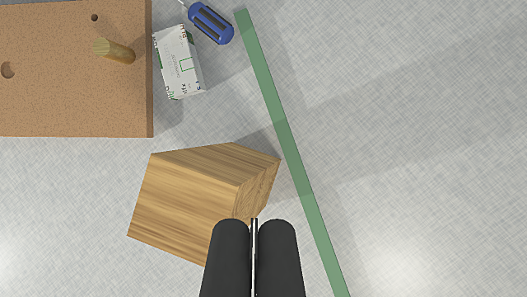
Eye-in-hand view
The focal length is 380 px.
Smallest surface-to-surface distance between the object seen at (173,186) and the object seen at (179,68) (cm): 5.3cm
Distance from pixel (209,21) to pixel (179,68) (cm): 4.9cm
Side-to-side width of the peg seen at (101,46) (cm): 1.6cm
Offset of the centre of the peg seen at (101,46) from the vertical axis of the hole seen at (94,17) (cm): 5.0cm
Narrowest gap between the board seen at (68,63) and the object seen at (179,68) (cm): 0.8cm
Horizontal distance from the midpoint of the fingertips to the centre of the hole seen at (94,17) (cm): 24.1cm
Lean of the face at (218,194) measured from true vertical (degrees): 90 degrees
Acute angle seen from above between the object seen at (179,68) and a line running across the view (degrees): 75 degrees
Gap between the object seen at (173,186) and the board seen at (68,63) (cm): 7.6cm
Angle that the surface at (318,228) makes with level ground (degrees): 0 degrees
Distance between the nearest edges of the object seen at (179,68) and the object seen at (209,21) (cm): 0.5cm
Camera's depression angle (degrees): 79 degrees
